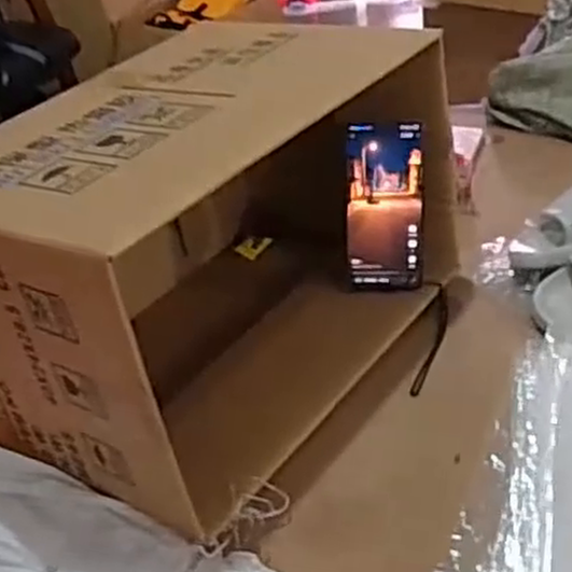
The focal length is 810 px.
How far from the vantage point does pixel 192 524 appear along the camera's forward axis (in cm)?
57.6

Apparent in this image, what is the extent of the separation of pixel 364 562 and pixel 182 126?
347 millimetres

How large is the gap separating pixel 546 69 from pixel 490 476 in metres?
0.682

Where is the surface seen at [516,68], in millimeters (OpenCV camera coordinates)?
(316, -297, 1110)

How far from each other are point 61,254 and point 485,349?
0.402 meters

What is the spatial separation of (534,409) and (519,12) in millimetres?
2033

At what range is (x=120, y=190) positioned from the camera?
54.1 centimetres

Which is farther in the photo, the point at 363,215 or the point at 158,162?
the point at 363,215

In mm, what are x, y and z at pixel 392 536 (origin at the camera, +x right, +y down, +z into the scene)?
(78, 184, 581)

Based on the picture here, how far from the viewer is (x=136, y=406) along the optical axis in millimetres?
525

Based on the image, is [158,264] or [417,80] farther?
[158,264]

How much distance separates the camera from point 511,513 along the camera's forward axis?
538 millimetres

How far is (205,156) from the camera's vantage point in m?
0.560

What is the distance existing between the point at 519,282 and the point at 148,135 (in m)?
0.396

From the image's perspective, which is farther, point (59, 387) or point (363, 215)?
point (363, 215)

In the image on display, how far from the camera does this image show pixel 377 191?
2.528 feet

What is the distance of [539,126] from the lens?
3.613 ft

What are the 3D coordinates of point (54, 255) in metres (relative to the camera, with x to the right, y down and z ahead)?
(-0.136, -0.017, 0.490)

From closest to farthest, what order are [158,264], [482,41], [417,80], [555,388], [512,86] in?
[555,388] → [417,80] → [158,264] → [512,86] → [482,41]

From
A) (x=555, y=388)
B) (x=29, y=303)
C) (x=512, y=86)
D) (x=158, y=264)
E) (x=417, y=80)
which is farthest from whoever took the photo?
(x=512, y=86)

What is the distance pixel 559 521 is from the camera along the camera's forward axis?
526 mm

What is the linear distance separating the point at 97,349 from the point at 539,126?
0.788m

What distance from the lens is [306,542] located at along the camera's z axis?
586 millimetres
